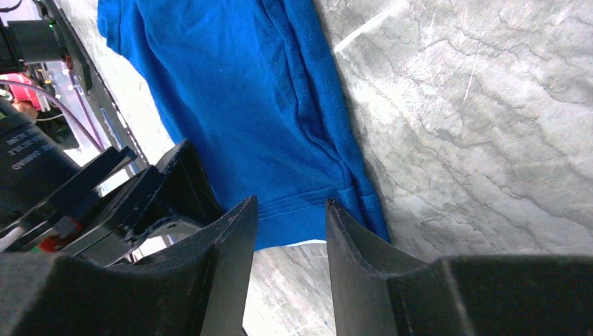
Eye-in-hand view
| remaining gripper advance to the blue fabric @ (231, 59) | 6.7 cm |
| the blue fabric horizontal side vs hand | Left |
